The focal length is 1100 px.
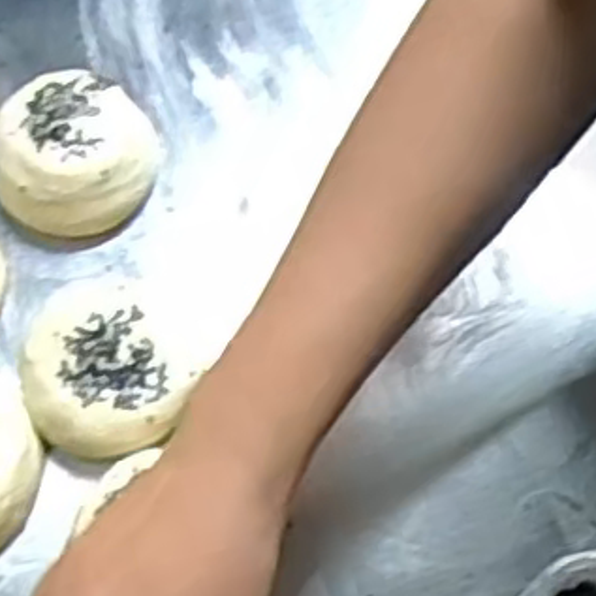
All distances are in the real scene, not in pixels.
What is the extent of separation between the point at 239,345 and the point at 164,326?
11.4 cm

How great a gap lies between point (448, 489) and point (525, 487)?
34mm

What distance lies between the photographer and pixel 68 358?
48.7 cm

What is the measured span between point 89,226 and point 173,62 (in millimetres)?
106

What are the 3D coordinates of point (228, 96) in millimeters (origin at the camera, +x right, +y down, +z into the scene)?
(-37, -106, 575)

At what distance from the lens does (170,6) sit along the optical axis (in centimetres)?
58.9

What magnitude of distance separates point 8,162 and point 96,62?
0.084 m

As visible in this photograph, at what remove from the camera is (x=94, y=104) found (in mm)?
529

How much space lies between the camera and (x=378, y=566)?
48.1 cm

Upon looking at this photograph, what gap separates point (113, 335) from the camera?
0.489 metres

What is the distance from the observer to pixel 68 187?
51.9 cm

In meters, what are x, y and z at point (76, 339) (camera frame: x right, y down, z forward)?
(-0.099, 0.018, 0.487)

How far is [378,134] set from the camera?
0.389 meters

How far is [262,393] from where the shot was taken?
0.380 m

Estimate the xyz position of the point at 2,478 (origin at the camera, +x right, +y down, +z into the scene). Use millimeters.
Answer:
(-128, 78, 475)

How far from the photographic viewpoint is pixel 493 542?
483 millimetres

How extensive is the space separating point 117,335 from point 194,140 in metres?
0.129
